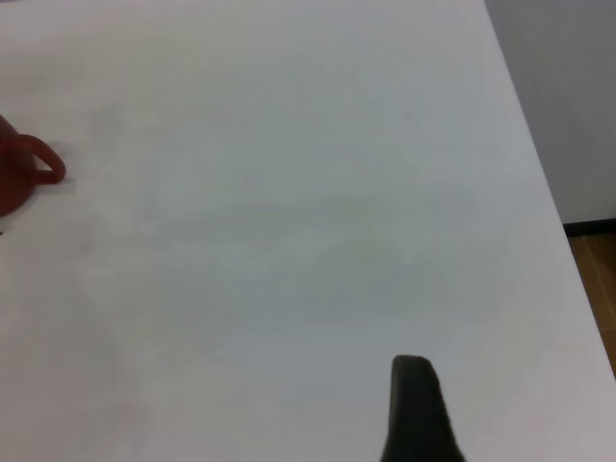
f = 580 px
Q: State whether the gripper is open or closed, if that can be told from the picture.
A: It can't be told for sure, because only one dark finger-like part is visible at the bottom edge.
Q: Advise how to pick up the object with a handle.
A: Grasp it gently by the handle or around its body, and keep it upright in case there is anything inside.
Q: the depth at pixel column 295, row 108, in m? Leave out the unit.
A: 0.626
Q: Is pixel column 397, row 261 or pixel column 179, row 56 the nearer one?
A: pixel column 397, row 261
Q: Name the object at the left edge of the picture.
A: A dark red mug
